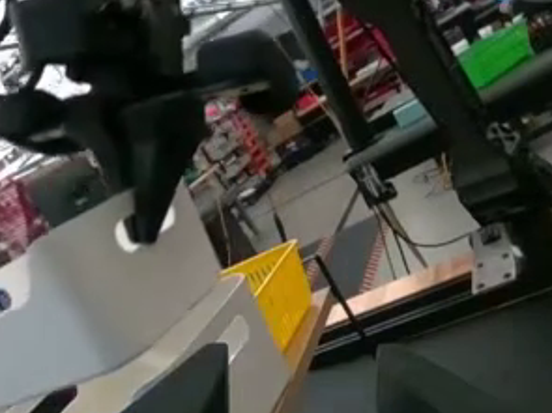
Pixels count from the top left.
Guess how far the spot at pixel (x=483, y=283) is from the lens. approximately 68.3cm
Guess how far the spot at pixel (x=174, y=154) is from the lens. approximately 35.1cm
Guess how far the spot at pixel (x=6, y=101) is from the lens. approximately 36.6cm
